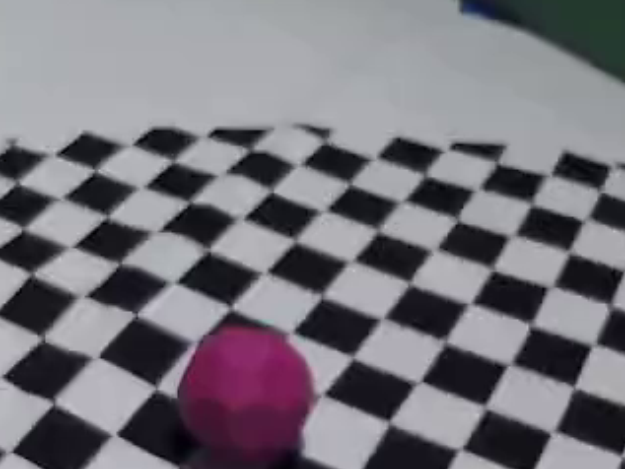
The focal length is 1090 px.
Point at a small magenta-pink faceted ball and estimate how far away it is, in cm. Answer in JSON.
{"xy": [245, 395], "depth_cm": 25.2}
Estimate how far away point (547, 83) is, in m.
0.445
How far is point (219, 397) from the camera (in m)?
0.253
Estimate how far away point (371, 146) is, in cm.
39.4
